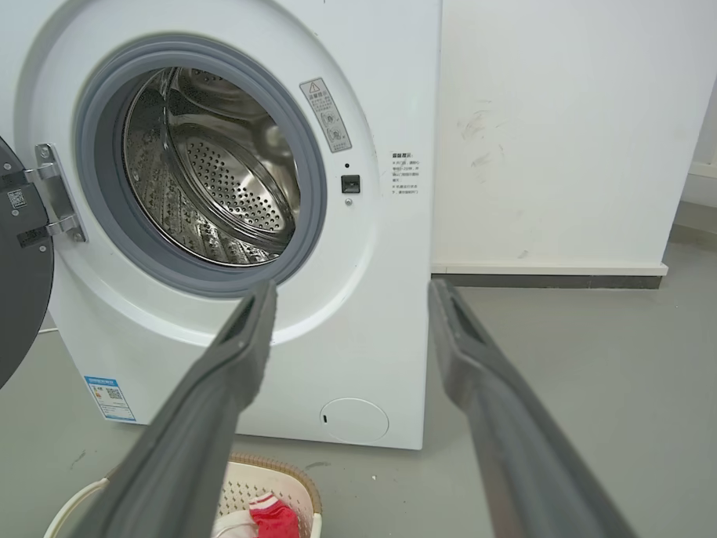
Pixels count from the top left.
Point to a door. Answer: (3, 321)
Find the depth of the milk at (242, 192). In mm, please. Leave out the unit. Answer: milk not visible
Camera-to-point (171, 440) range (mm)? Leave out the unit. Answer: 65
